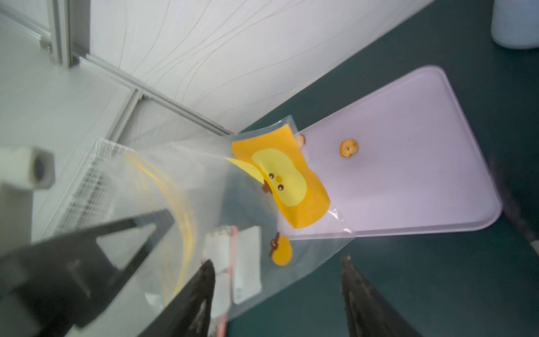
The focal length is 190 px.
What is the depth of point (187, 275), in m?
0.195
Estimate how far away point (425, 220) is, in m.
0.274
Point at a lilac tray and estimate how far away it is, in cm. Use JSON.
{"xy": [414, 184], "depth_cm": 29.9}
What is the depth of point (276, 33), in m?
0.500
